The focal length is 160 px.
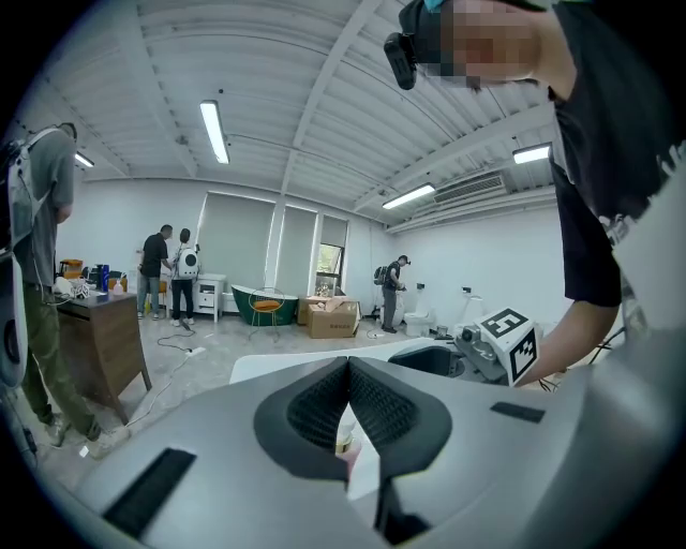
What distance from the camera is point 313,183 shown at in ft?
10.206

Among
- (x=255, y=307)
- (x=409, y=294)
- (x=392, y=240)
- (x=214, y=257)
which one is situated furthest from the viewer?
(x=392, y=240)

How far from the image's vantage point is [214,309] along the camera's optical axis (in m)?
2.382

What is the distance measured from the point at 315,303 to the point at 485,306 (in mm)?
3230

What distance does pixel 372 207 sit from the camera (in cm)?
387.1

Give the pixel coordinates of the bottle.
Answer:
(345, 438)

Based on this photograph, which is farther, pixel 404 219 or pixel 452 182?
pixel 404 219

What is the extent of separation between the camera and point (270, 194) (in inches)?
129.34

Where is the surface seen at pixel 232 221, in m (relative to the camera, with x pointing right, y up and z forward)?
(-2.434, 1.161, 2.998)

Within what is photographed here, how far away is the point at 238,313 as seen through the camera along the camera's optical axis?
2988mm

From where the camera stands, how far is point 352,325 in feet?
8.979

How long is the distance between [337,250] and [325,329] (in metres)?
2.218

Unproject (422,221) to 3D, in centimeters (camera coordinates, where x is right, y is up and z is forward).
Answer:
(180.3, 123.9, 342.4)

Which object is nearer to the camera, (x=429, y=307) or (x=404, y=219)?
(x=429, y=307)

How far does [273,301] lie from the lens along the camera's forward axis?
2392 mm

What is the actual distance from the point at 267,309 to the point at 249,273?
1.449m

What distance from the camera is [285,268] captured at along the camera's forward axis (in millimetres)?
3576

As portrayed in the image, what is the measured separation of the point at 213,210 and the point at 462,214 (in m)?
5.278
